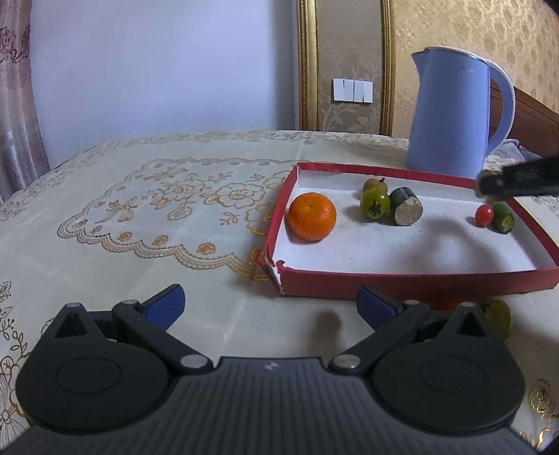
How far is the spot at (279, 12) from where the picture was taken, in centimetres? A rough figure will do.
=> The spot at (279, 12) sits about 76 cm away.
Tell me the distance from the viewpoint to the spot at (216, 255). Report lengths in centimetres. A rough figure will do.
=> 23 cm from the camera.
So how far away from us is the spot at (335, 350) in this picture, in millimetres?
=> I'd estimate 145 mm.
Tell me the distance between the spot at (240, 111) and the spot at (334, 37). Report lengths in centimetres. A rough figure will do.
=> Roughly 48 cm in a straight line.
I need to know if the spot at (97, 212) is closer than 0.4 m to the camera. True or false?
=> True
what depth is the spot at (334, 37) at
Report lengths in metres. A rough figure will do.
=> Roughly 0.78 m.
